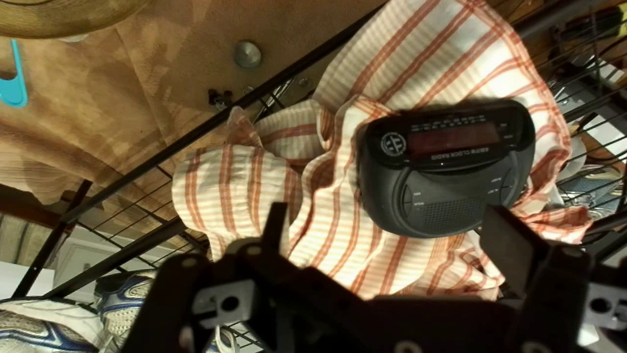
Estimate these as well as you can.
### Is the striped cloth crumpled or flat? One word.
Crumpled

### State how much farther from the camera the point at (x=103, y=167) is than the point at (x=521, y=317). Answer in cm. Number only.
57.5

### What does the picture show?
A black clock radio rests on a striped cloth on a black wire rack, with a gripper in the foreground.

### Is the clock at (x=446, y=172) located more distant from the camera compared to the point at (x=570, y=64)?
No.

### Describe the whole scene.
A black wire rack holds a rumpled cream cloth with reddish stripes and a black clock radio on top of it. Brownish fabric or a similar surface lies to the upper left, with a small round metallic item and part of a blue object on it. Athletic shoes are at the lower left, and dark gripper parts fill the bottom of the view.

